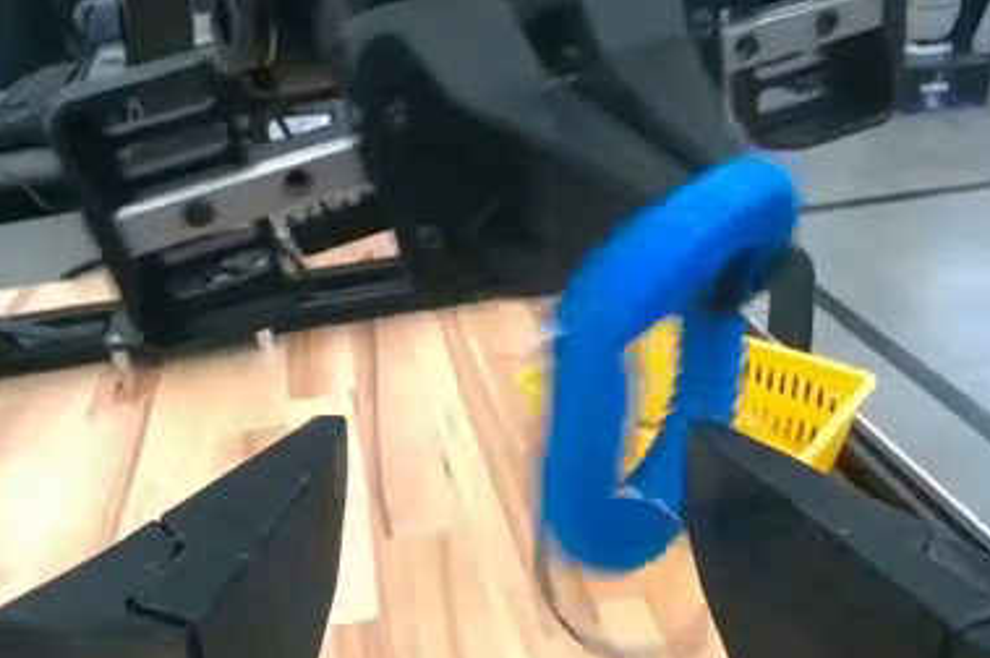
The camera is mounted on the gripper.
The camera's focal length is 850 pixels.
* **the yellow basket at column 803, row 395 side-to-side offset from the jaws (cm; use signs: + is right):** +17.9
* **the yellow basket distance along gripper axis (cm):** 31.2
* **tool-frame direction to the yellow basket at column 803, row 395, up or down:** down
